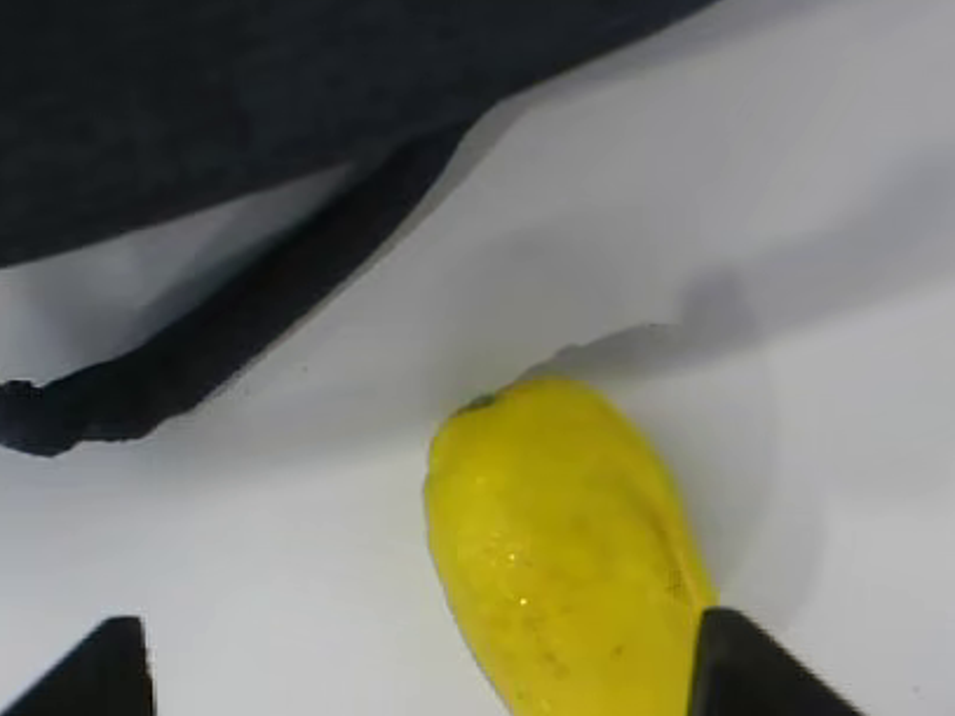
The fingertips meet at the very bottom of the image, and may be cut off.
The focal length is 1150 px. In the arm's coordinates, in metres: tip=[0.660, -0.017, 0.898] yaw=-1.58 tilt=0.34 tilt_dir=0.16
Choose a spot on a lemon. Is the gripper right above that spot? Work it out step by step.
Lemon: at (566, 576)
Where the gripper would land: (430, 555)
Gap right in the image ≈ 0.022 m
Gap up in the image ≈ -0.002 m
Image right, in the arm's axes = (cos(yaw), sin(yaw)) = (cos(-1.58), sin(-1.58)) = (-0.009, -1.000)
Image up, in the arm's axes = (-sin(yaw), cos(yaw)) = (1.000, -0.009)
Move = gap right × image right + gap up × image up = 0.022 × (-0.009, -1.000) + (-0.002) × (1.000, -0.009) = (-0.002, -0.022) m
Target = tip + move = (0.660, -0.017) + (-0.002, -0.022) = (0.658, -0.039) m
Distance to move = √((-0.002)² + (-0.022)²) = 0.022 m
Lined up (within 0.02 m)? 0.022 ≥ 0.02, so no
